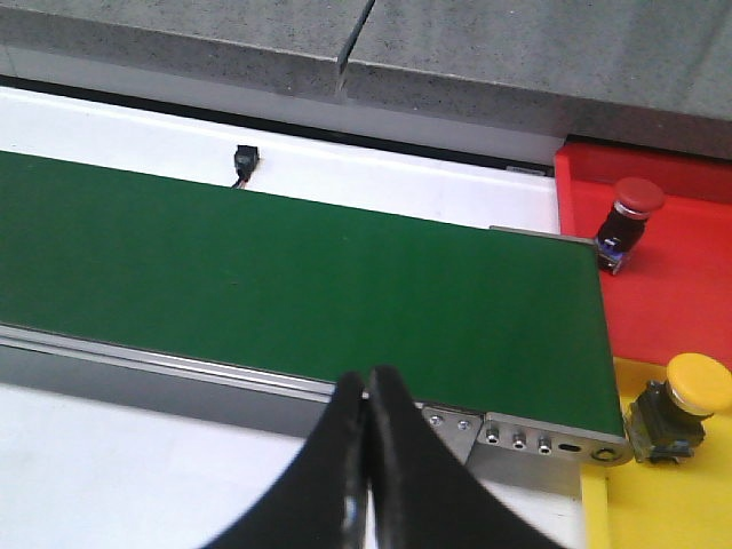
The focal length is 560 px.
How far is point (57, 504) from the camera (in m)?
0.322
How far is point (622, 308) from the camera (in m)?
0.455
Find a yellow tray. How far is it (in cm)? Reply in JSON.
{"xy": [638, 503], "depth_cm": 34.6}
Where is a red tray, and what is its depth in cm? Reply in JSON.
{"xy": [669, 297], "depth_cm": 46.6}
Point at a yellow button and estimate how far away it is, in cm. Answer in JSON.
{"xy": [700, 380], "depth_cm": 32.0}
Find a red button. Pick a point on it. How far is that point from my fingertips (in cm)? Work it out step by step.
Where the fingertips would meet: pixel (373, 414), depth ~ 11.7 cm
Red button: pixel (638, 195), depth ~ 43.3 cm
Ahead = object depth - fingertip depth = 43.3 - 11.7 = 31.6 cm
Right of the fingertips ~ 20.6 cm
Down from the fingertips ~ -8.3 cm
Total distance = sqrt(ahead**2 + right**2 + down**2) = sqrt(31.6**2 + 20.6**2 + (-8.3)**2) = 38.6 cm
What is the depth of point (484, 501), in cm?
6.9
